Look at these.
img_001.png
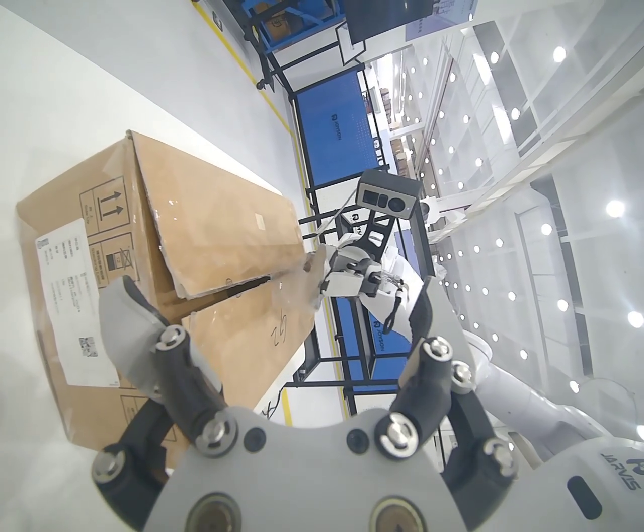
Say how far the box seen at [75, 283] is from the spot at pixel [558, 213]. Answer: 574 cm
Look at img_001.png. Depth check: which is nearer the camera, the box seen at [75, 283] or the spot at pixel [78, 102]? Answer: the box seen at [75, 283]
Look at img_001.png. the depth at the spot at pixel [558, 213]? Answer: 375 cm
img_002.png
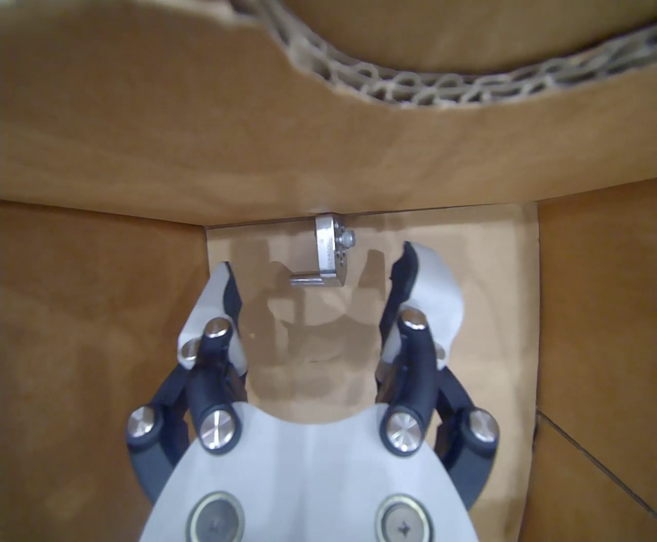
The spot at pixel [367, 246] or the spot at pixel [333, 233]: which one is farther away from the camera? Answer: the spot at pixel [367, 246]
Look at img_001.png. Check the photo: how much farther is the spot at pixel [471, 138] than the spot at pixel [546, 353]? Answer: 58 cm
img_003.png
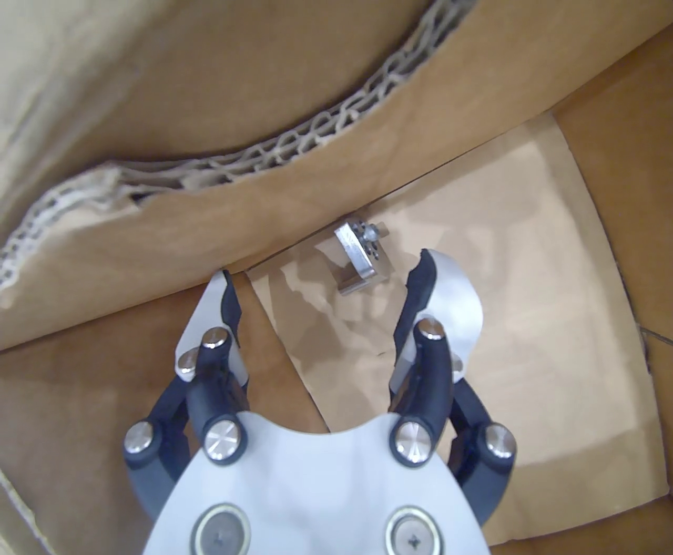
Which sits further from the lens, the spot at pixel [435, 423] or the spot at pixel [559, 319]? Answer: the spot at pixel [559, 319]
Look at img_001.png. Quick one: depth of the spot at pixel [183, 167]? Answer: 19 cm
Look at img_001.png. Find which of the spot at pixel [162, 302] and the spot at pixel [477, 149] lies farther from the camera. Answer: the spot at pixel [477, 149]
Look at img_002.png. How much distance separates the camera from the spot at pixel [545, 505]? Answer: 14 cm
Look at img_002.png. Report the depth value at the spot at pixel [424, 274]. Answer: 9 cm
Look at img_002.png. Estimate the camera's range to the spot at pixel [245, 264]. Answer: 17 cm
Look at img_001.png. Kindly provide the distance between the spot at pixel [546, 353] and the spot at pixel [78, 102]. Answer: 574 cm
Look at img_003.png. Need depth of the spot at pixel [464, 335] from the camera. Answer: 8 cm
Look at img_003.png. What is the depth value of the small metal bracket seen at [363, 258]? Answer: 14 cm
